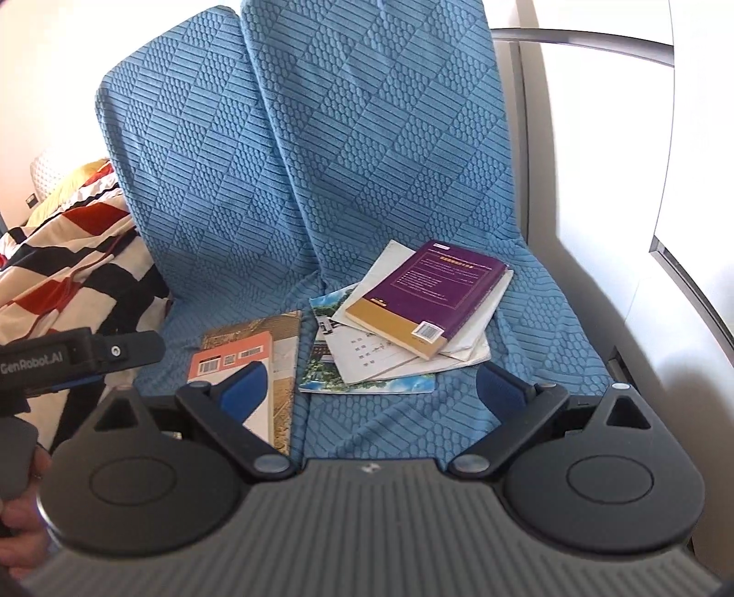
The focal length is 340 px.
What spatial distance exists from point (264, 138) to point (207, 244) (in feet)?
0.798

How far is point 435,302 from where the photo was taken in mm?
459

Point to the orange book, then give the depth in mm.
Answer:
(232,356), 483 mm

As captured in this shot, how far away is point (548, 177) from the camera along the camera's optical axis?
1.780 ft

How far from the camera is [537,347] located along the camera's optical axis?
380 mm

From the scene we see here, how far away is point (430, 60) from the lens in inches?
16.08

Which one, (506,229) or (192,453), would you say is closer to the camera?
(192,453)

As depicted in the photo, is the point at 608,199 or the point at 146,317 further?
the point at 146,317

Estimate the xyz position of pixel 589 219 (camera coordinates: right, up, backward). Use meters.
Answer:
(0.348, 0.110, -0.455)

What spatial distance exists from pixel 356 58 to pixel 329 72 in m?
0.044

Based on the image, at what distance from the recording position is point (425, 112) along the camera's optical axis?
1.487ft

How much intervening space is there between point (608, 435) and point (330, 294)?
51.6 centimetres

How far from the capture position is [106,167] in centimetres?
115.8

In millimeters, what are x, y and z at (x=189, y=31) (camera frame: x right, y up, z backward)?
(-297, 420, -374)

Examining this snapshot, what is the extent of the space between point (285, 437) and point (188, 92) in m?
0.552

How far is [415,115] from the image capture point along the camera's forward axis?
0.456 metres

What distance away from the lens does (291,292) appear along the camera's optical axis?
0.598 metres

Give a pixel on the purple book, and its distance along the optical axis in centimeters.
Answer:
(429, 296), 46.9 centimeters

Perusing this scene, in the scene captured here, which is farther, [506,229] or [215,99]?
[506,229]
